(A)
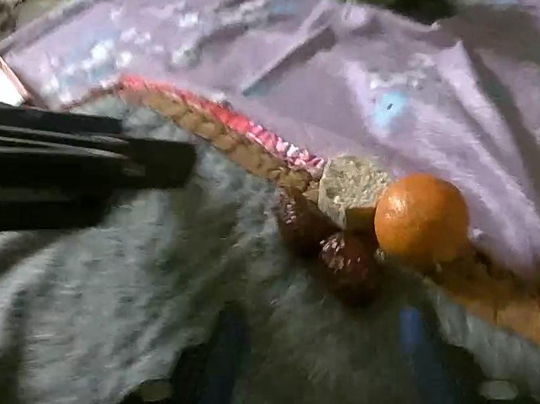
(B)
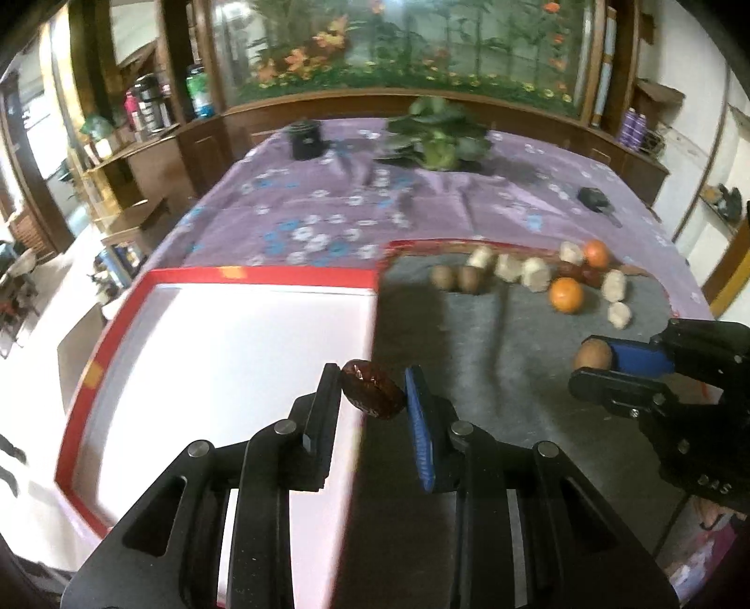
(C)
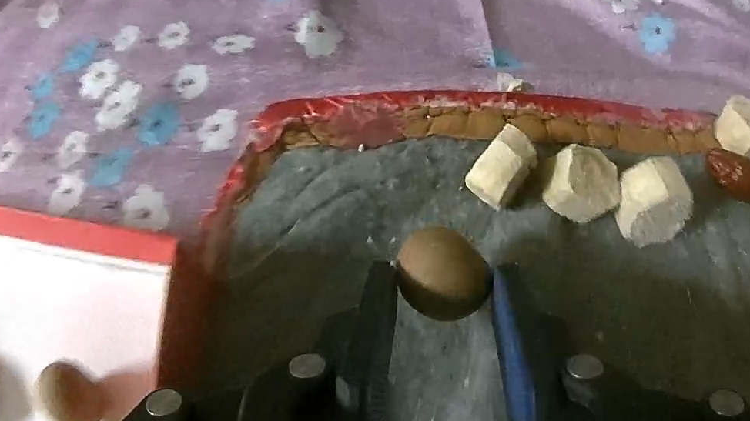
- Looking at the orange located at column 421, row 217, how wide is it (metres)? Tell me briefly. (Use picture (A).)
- The physical width of the orange located at column 421, row 217 comes out to 0.034 m.
